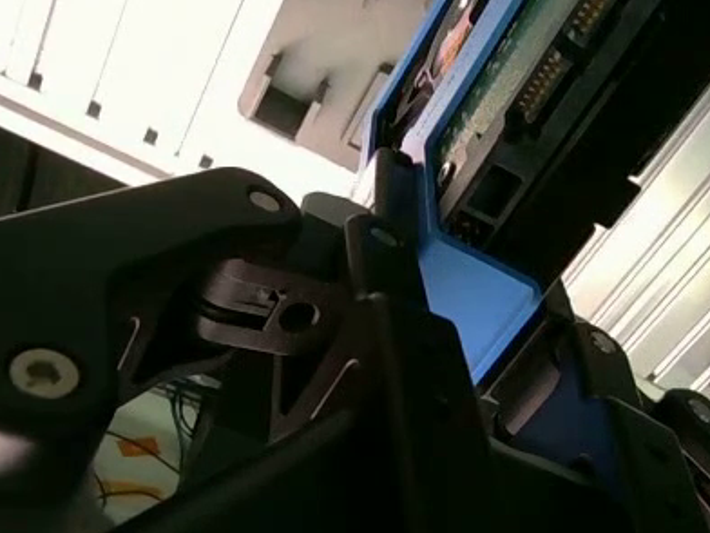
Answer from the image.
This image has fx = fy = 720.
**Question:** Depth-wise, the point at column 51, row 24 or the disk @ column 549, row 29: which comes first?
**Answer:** The disk @ column 549, row 29 is in front.

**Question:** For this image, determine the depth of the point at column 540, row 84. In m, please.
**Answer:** Around 0.127 meters.

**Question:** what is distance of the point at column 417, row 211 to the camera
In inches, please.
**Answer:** I'd estimate 5.6 inches.

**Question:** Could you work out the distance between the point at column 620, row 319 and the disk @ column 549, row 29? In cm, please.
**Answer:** That's roughly 47.4 centimeters.

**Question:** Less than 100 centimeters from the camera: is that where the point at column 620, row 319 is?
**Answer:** Yes

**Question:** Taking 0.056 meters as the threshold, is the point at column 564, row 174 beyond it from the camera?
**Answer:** Yes

